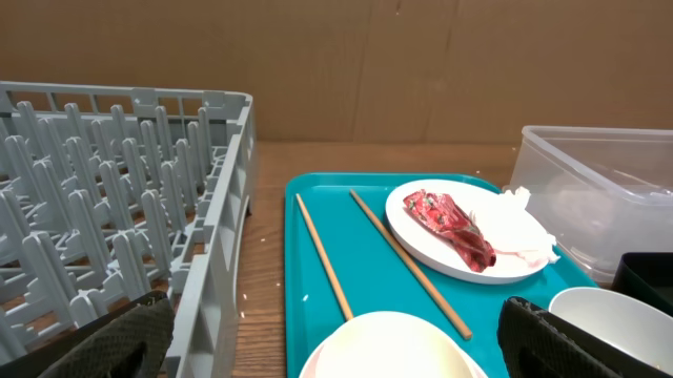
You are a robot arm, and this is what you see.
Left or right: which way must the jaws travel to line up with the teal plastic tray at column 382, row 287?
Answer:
Right
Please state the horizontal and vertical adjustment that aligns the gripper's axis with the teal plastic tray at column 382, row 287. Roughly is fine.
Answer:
Right: 4 cm and down: 15 cm
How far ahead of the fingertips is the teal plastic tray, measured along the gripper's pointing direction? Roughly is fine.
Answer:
18 cm
